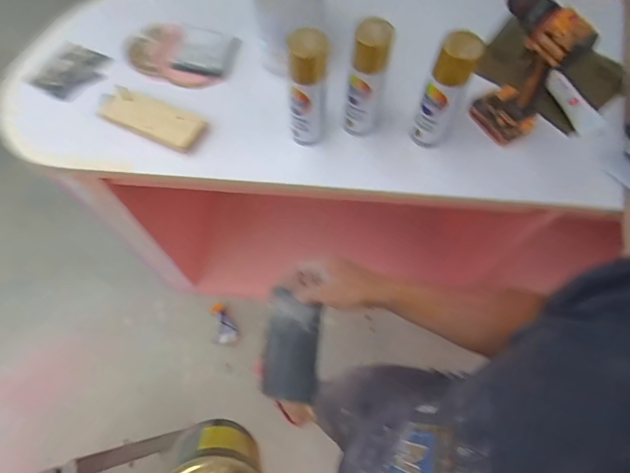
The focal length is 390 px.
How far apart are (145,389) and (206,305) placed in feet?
1.105

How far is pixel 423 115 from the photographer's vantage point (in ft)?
2.296

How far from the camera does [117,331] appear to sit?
1.385 m

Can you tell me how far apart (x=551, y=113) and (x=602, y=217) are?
230mm

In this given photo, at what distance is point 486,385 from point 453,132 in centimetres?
57.9

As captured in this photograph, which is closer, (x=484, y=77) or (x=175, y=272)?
(x=484, y=77)

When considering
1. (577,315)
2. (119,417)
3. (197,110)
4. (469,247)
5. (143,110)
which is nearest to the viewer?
(577,315)

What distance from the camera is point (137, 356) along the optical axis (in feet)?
4.505

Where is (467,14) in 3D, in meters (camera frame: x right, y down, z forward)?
(0.306, -0.448, 0.795)

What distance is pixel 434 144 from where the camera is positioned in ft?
2.466

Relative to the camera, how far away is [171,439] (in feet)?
3.635

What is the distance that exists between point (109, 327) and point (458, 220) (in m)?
1.205

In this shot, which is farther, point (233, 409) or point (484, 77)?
point (233, 409)

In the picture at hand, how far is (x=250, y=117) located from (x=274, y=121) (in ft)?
0.182

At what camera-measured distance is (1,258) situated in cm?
157.8

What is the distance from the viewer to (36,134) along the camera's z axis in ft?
2.607

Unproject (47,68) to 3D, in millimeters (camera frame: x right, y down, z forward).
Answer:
(-570, -358, 842)

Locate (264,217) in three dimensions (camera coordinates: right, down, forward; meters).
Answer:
(-0.166, -0.064, 1.306)

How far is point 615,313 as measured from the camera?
9.72 inches

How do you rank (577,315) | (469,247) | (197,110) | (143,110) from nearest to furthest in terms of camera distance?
1. (577,315)
2. (143,110)
3. (197,110)
4. (469,247)

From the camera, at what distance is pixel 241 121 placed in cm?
87.8

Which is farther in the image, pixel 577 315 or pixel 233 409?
pixel 233 409

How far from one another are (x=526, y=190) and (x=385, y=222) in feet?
1.299
